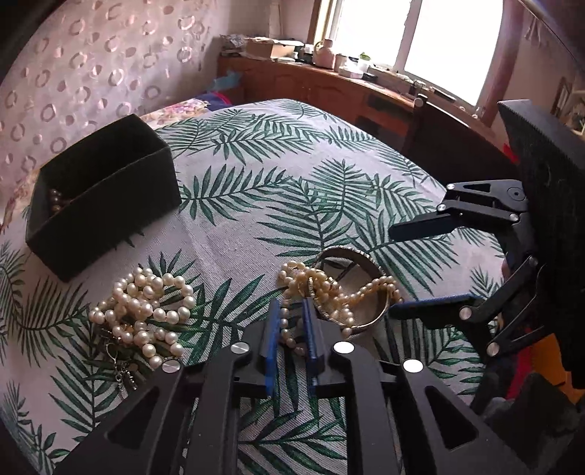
I need to know: is the table @ x=293, y=190 nearer the camera than the wooden sideboard @ x=329, y=84 is? Yes or no? yes
What distance is the spot at x=461, y=162 from the camera at? In millimeters, please. Answer in a sentence. The estimated depth of the spot at x=461, y=162 from the camera is 512mm.
Which is further into the scene, the spot at x=355, y=269 or the spot at x=293, y=419? Answer in a sentence. Between the spot at x=355, y=269 and the spot at x=293, y=419, the greater distance from the camera belongs to the spot at x=355, y=269.
What's the depth of the spot at x=358, y=344 in this frame? In millimeters, please. Answer in a sentence. The distance between the lens and the spot at x=358, y=344 is 127mm.
How far does the spot at x=463, y=301 lie from the point of view of this shot? In millimeters, please. Answer in a sentence. From where the picture was taken, the spot at x=463, y=301 is about 98mm away.
Straight-line distance, the table @ x=293, y=190 to the wooden sideboard @ x=329, y=84? In millimeters, please. Answer in a sentence. The direct distance between the table @ x=293, y=190 and the wooden sideboard @ x=329, y=84 works out to 1310mm.
What's the camera's distance to the spot at x=334, y=362? In millimeters, please. Tell me briefly. The spot at x=334, y=362 sits 73mm from the camera.
